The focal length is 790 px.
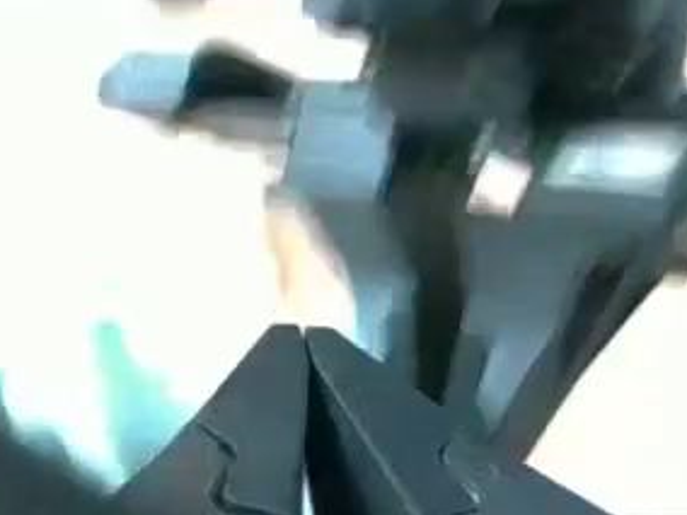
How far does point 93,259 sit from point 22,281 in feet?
0.059

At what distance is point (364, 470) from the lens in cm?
7.5

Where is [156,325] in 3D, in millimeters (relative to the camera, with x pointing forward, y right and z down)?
(183, -45, 16)

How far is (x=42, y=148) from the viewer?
0.670 ft

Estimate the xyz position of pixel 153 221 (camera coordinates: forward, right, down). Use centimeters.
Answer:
(20.0, -5.0, -0.9)

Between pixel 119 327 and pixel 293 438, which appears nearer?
pixel 293 438

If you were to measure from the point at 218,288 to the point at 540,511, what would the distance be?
0.140m

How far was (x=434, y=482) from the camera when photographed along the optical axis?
0.216 ft

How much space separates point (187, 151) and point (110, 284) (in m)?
0.051

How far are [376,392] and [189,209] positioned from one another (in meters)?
0.133

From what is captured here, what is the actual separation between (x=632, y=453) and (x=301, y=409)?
0.145 metres

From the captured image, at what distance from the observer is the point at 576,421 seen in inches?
7.92

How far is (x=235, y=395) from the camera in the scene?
0.267 ft

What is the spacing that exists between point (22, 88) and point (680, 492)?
7.93 inches

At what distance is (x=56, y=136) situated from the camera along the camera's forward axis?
0.684 ft

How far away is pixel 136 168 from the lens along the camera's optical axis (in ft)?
0.687

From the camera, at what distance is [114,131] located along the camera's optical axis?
0.215m

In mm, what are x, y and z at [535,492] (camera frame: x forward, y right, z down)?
(66, 15, 19)

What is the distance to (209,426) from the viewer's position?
0.073 metres

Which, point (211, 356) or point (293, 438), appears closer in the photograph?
point (293, 438)
